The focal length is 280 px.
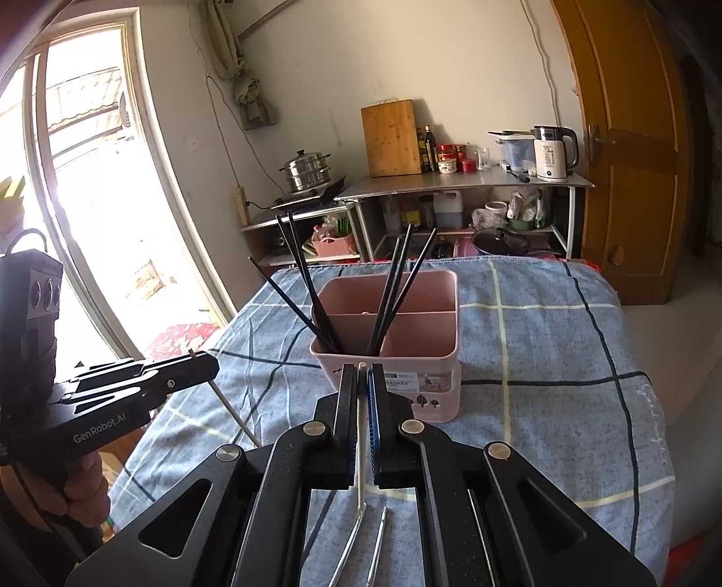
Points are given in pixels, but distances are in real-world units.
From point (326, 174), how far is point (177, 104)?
0.980 meters

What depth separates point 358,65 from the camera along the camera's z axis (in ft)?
3.805

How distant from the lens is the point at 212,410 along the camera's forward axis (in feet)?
1.228

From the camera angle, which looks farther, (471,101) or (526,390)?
(471,101)

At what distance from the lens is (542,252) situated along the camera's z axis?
1133 millimetres

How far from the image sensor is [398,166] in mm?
1415

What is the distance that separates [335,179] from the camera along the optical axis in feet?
4.741

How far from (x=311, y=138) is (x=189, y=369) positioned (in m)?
1.763

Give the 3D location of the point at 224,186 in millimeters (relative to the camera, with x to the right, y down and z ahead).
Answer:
(-768, -668, 1355)

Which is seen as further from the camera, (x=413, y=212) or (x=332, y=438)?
(x=413, y=212)

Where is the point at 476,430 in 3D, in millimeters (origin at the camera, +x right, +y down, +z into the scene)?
(127, 137, 260)

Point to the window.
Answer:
(90,216)

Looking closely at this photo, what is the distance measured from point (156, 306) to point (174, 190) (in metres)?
2.426

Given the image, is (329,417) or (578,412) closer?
(329,417)

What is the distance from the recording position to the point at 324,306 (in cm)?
30.9

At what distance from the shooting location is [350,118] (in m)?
1.387

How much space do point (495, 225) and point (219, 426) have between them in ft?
4.765

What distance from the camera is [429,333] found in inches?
10.68
